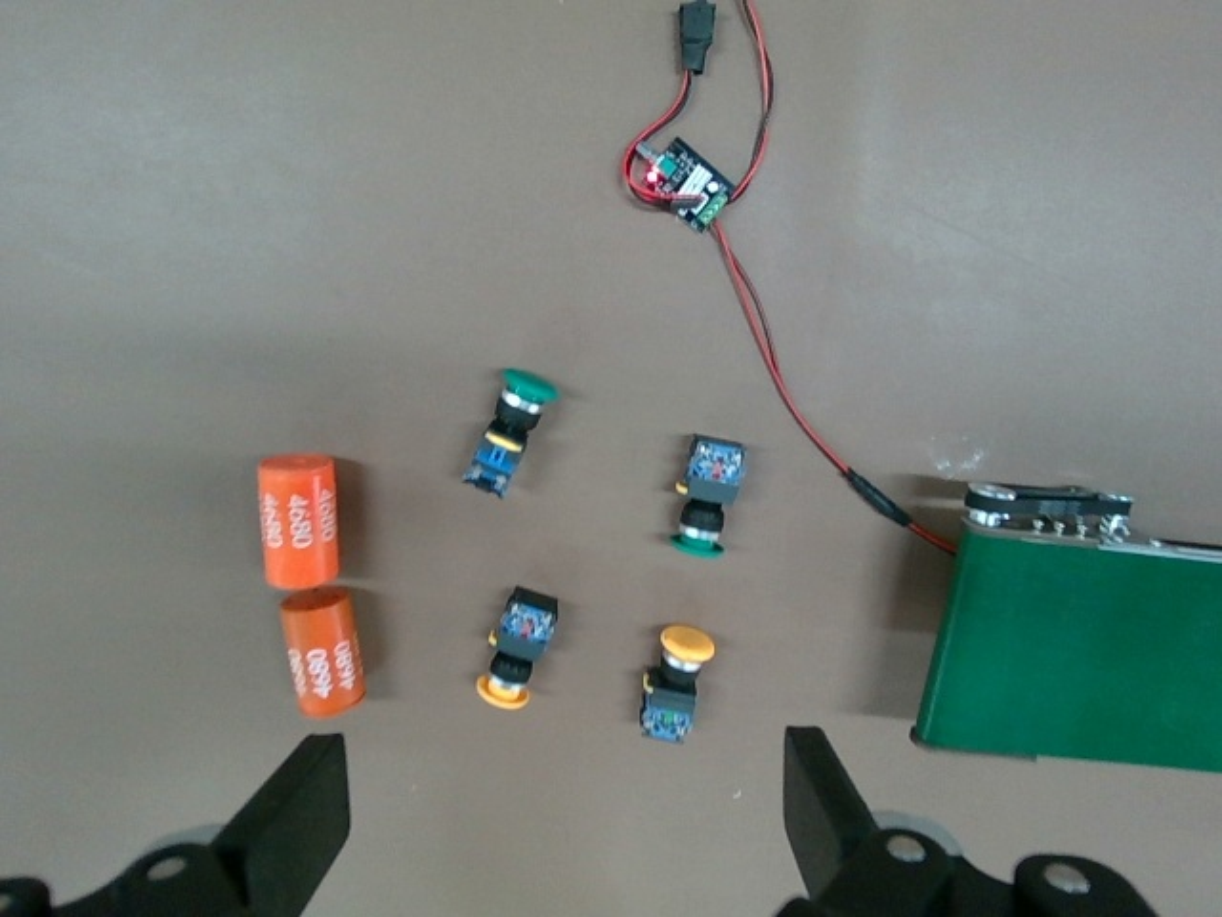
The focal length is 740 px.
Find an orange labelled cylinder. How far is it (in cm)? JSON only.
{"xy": [298, 520], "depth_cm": 47.2}
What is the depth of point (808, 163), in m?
0.462
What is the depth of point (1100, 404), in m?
0.503
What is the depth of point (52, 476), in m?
0.504
